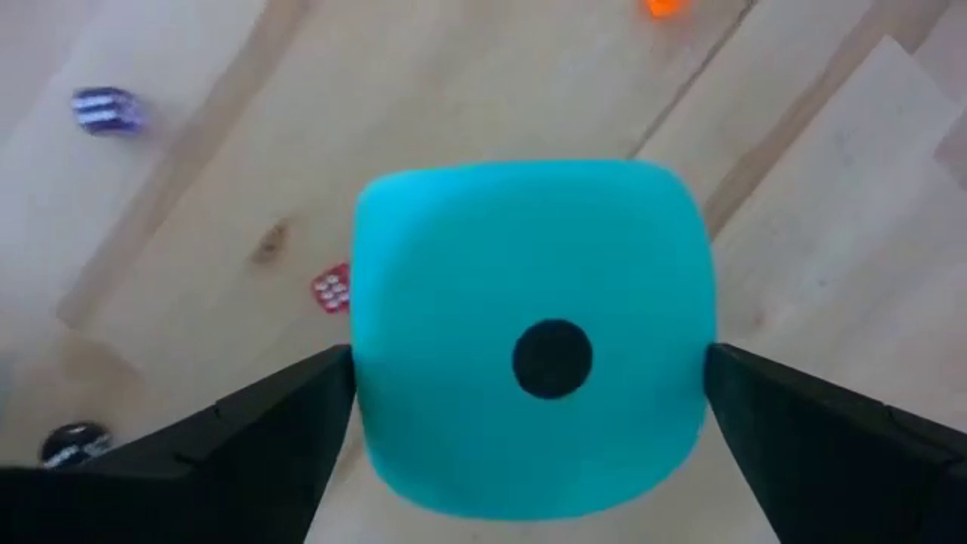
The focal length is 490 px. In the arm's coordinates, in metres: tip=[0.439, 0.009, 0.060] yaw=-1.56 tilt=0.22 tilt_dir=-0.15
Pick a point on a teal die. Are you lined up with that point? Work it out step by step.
Teal die: at (532, 284)
Where the gripper would land: (532, 361)
Gap right in the image ≈ -0.001 m
Gap up in the image ≈ 0.018 m
Image right, in the arm's axes = (cos(yaw), sin(yaw)) = (cos(-1.56), sin(-1.56)) = (0.011, -1.000)
Image up, in the arm's axes = (-sin(yaw), cos(yaw)) = (1.000, 0.011)
Move = gap right × image right + gap up × image up = -0.001 × (0.011, -1.000) + 0.018 × (1.000, 0.011) = (0.018, 0.001) m
Target = tip + move = (0.439, 0.009) + (0.018, 0.001) = (0.457, 0.010) m
Distance to move = √(0.018² + 0.001²) = 0.018 m
Lined up (within 0.02 m)? 0.018 < 0.02, so yes
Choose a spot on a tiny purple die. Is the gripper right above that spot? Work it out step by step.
Tiny purple die: at (109, 114)
Where the gripper would land: (532, 361)
Gap right in the image ≈ -0.129 m
Gap up in the image ≈ 0.064 m
Image right, in the arm's axes = (cos(yaw), sin(yaw)) = (cos(-1.56), sin(-1.56)) = (0.011, -1.000)
Image up, in the arm's axes = (-sin(yaw), cos(yaw)) = (1.000, 0.011)
Move = gap right × image right + gap up × image up = -0.129 × (0.011, -1.000) + 0.064 × (1.000, 0.011) = (0.063, 0.130) m
Target = tip + move = (0.439, 0.009) + (0.063, 0.130) = (0.502, 0.139) m
Distance to move = √(0.063² + 0.130²) = 0.144 m
Lined up (within 0.02 m)? 0.144 ≥ 0.02, so no
